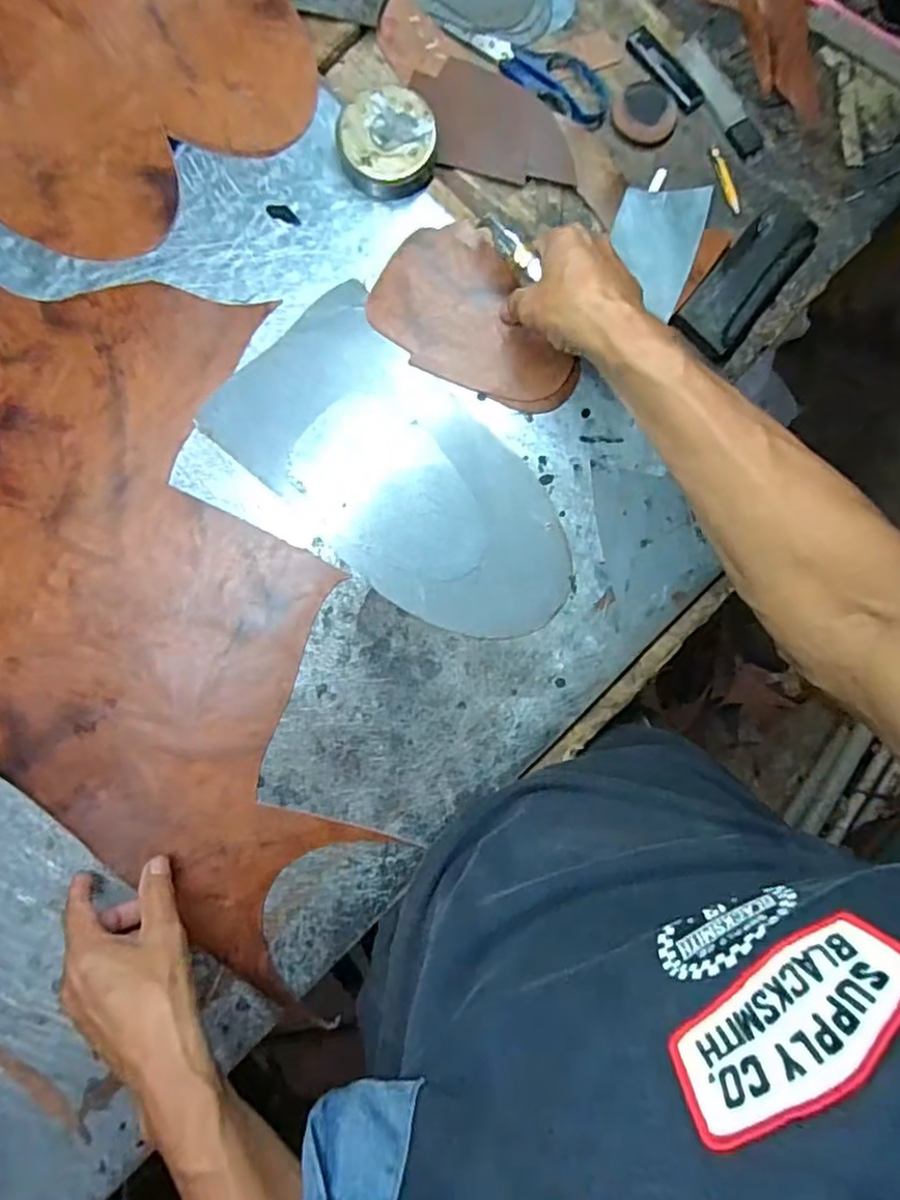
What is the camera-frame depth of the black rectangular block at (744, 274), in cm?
55.0
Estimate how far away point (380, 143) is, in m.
0.487
